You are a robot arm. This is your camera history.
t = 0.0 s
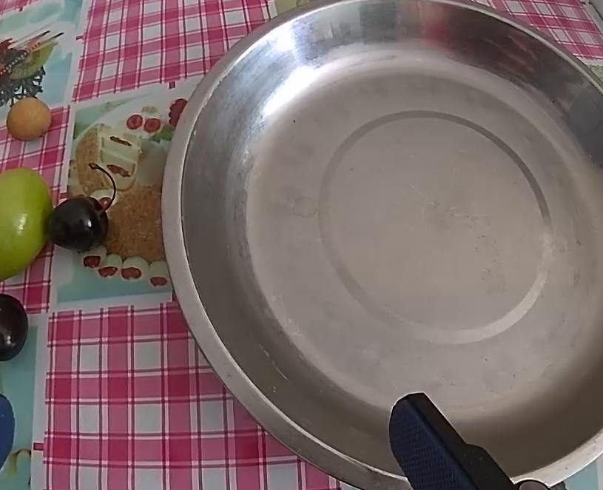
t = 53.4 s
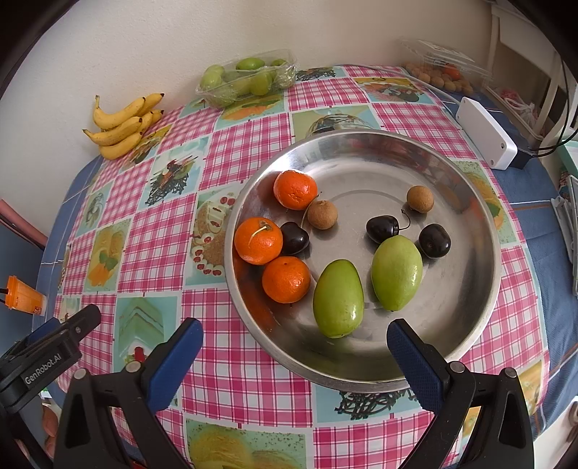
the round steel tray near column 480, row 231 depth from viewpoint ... 14.5 centimetres.
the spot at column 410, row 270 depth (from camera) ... 13.6 centimetres.
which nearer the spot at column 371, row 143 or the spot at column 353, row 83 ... The spot at column 371, row 143.
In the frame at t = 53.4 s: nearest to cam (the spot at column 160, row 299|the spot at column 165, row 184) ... The spot at column 160, row 299.
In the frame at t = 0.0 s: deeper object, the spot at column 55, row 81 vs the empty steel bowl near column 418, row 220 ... The spot at column 55, row 81.
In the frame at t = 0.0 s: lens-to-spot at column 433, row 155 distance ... 21.5 centimetres.
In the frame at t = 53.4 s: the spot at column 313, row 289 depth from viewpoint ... 18.1 centimetres.
